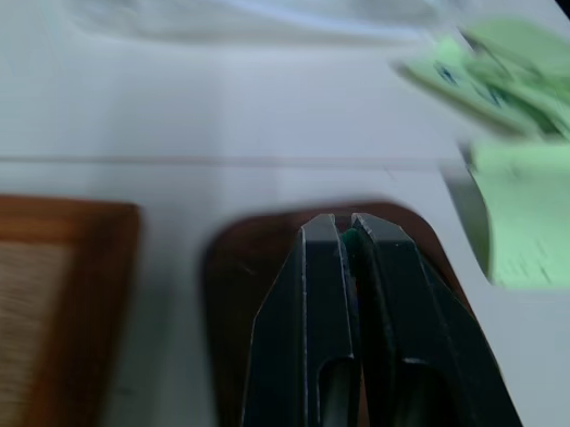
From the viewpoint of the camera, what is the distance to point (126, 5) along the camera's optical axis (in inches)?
9.00

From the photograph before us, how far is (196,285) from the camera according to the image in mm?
155

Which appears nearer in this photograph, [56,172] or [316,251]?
[316,251]

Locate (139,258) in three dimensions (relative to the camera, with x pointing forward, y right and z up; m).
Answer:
(0.160, -0.055, -0.017)

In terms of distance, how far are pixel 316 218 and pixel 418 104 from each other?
180mm

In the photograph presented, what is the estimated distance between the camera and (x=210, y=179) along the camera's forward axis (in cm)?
19.1

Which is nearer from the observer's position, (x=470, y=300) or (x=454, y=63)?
(x=470, y=300)

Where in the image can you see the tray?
[244,264]

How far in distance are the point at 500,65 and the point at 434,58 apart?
40mm

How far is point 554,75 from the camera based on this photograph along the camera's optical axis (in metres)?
0.256

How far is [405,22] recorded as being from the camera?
0.843ft

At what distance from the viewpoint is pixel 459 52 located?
0.265 m

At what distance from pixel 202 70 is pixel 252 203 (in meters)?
0.096

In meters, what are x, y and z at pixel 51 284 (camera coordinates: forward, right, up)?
(0.146, -0.081, -0.025)

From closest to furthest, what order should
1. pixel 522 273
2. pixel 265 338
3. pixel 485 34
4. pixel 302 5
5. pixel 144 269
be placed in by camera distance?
pixel 265 338
pixel 144 269
pixel 522 273
pixel 302 5
pixel 485 34

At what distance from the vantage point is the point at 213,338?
145mm

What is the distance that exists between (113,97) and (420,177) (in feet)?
0.526

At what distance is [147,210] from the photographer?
0.175 meters
